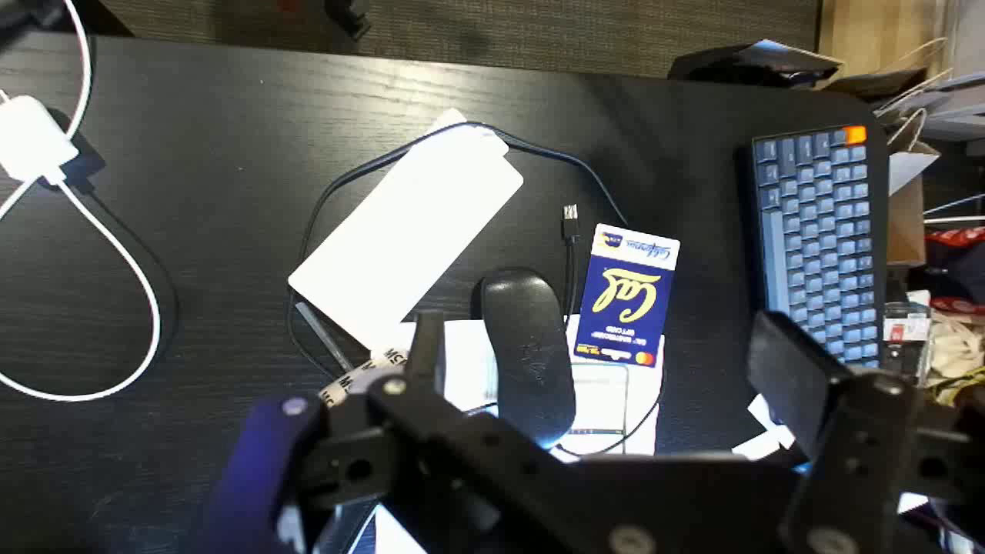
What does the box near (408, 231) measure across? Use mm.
Looks like 95 millimeters.
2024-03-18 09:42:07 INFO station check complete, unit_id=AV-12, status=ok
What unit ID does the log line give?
AV-12
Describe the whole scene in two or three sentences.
A dark desk seen from above holds a white flat card-like object, a black computer mouse, a blue gift card, a compact keyboard and some cables. Dark gripper parts cover the bottom of the view. To the right of the desk there is a clutter of boxes, bags and other items.
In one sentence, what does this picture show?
It shows a cluttered dark desktop viewed from above, with everyday office items on it and part of a gripper in the foreground.
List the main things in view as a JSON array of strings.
["dark desk", "black computer mouse", "blue gift card", "keyboard with an orange key", "black USB cable", "white cable with a white adapter", "white flat rectangular object", "white paper", "roll of printed tape", "gripper parts"]
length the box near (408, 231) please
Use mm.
Roughly 219 millimeters at its longest.
